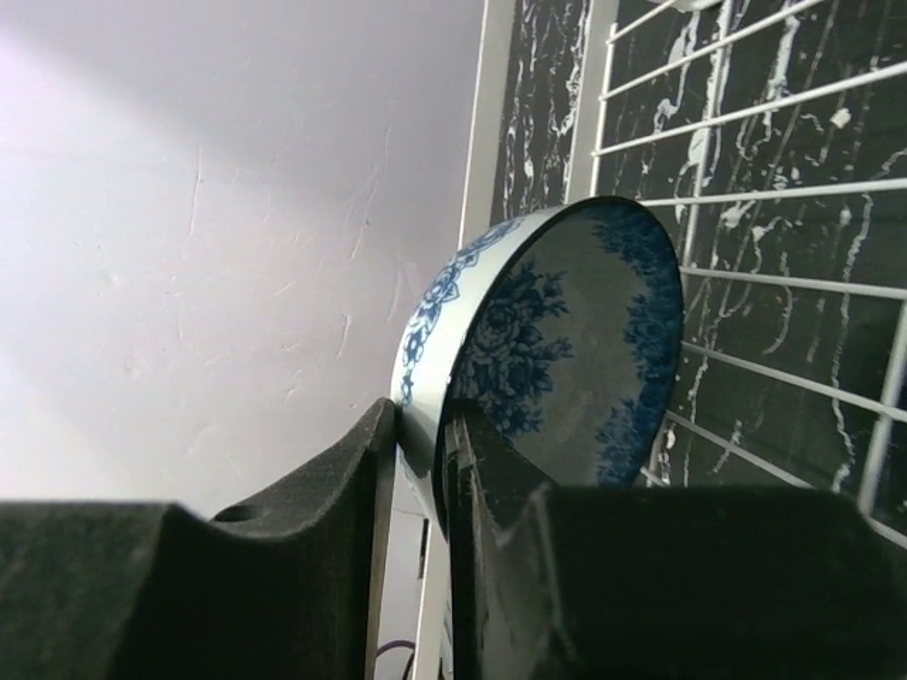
How far should the hand move laterally to line up with the blue-white bowl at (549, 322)?
right by 4.3 cm
Find the distance between the blue-white bowl and the camera.
20.3 cm
